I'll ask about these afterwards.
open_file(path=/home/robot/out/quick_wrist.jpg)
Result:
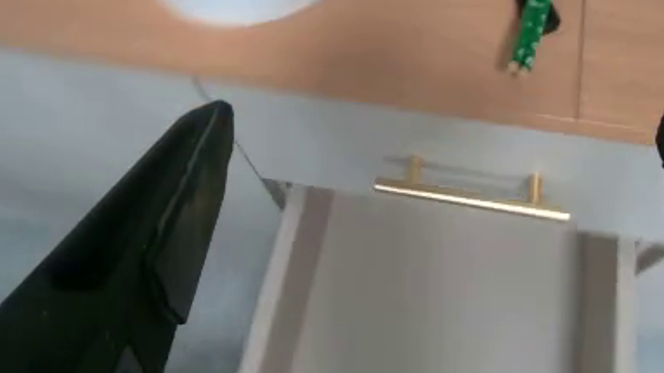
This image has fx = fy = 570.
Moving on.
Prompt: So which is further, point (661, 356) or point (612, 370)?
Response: Point (661, 356).

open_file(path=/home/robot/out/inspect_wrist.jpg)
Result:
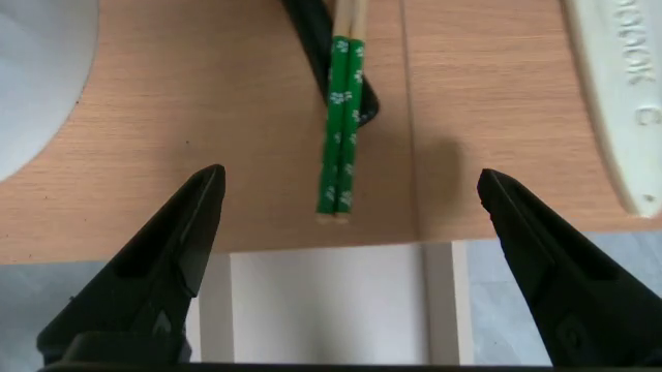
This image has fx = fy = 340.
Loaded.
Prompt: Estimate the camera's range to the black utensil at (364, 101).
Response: 6.3 in.

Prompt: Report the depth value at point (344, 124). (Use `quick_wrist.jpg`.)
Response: 13.7 in.

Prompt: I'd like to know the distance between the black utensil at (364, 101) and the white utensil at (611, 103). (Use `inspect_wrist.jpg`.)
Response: 4.5 in.

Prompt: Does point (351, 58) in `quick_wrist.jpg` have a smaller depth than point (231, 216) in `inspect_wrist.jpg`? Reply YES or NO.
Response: NO.

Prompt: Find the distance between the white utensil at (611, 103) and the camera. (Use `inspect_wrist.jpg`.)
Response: 6.1 in.

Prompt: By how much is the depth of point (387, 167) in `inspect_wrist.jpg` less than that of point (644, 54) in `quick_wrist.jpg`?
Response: 5.7 in.

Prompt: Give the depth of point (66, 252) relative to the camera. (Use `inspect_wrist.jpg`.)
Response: 6.2 in.

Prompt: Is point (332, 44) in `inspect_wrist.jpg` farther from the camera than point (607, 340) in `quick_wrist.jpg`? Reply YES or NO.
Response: NO.

